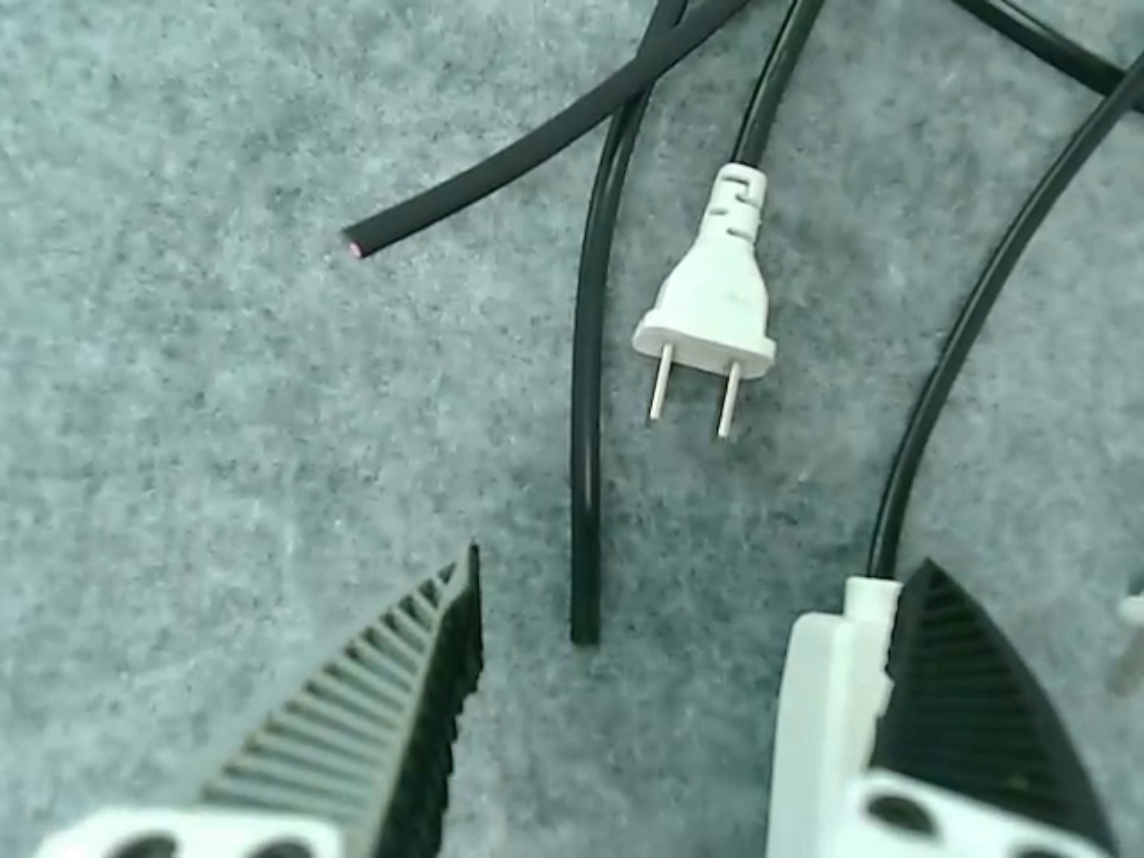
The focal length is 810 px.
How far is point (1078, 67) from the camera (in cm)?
14.7
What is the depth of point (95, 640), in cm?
14.1
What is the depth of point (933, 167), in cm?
14.8
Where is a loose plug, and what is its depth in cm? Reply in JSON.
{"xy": [710, 310], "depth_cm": 13.5}
